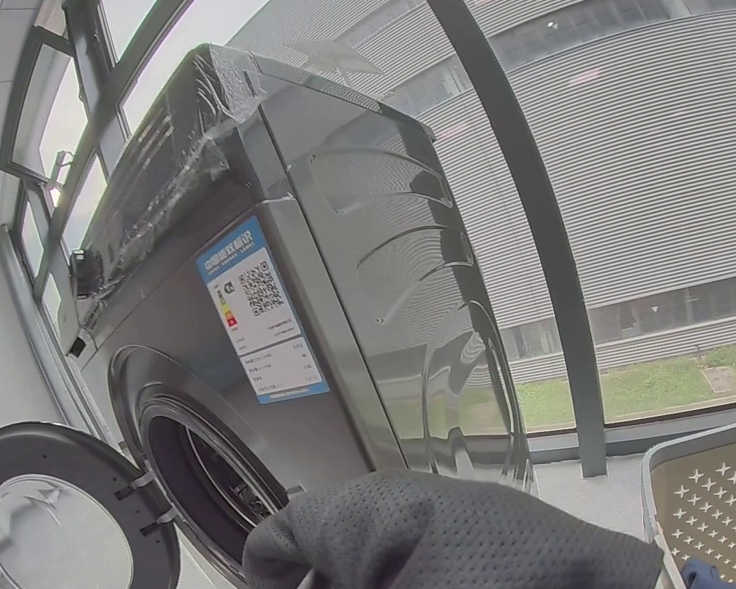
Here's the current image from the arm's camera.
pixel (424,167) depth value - 43 centimeters
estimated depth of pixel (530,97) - 76 centimeters
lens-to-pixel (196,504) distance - 46 centimeters
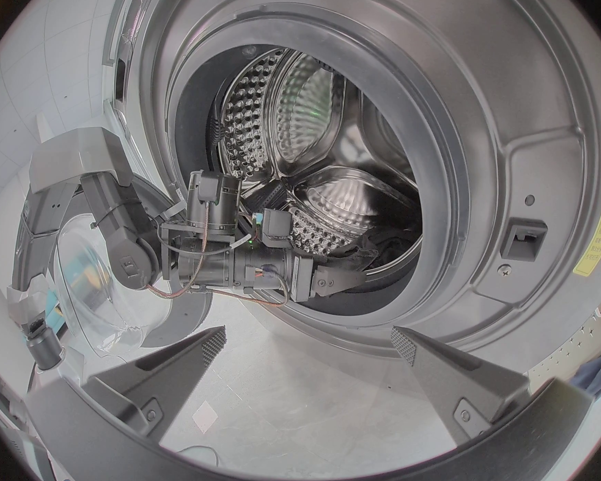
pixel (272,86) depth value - 33 centimeters
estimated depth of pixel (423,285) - 10 centimeters
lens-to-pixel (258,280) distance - 18 centimeters
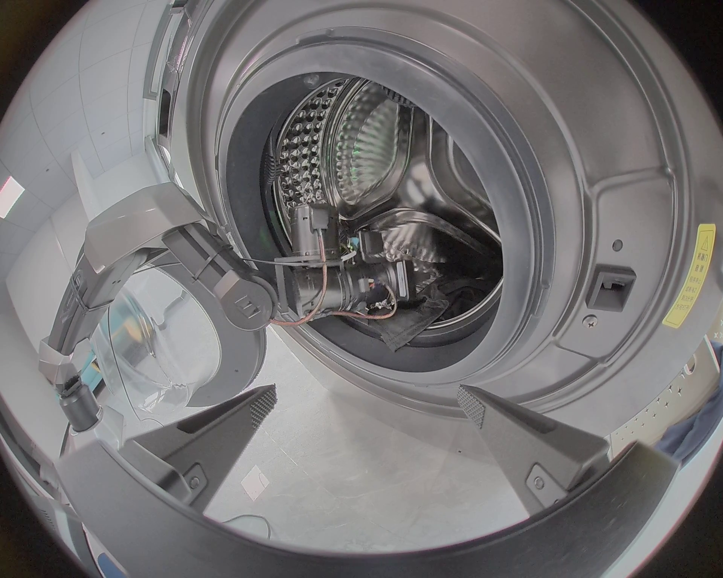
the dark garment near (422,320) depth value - 27 centimeters
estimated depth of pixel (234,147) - 13 centimeters
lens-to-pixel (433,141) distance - 26 centimeters
